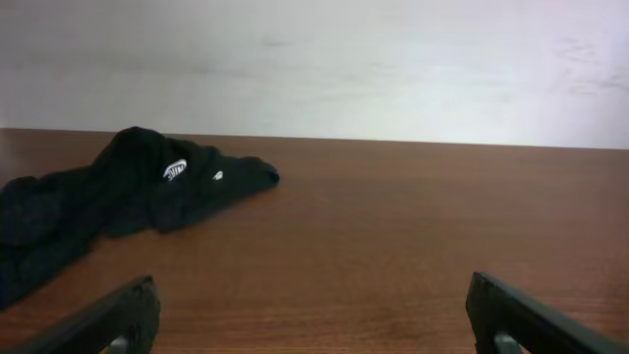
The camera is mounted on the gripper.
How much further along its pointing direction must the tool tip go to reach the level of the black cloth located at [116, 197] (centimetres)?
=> Around 25.6 centimetres forward.
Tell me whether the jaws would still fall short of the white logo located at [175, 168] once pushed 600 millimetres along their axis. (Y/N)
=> N
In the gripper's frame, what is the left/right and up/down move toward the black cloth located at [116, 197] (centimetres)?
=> It's 23.6 centimetres to the left and 11.4 centimetres down in the gripper's frame.
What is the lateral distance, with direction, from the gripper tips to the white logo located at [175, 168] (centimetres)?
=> Probably 18.7 centimetres to the left.
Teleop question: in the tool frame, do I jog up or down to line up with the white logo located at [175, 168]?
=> For pointing at the white logo located at [175, 168], the required vertical shift in the end effector's frame is down.
